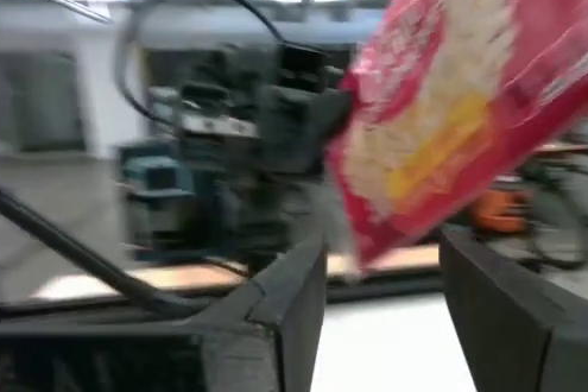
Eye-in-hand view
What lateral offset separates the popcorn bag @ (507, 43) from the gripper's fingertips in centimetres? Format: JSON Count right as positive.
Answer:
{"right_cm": 4.6}
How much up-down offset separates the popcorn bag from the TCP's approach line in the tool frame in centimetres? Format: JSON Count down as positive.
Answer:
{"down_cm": -5.4}
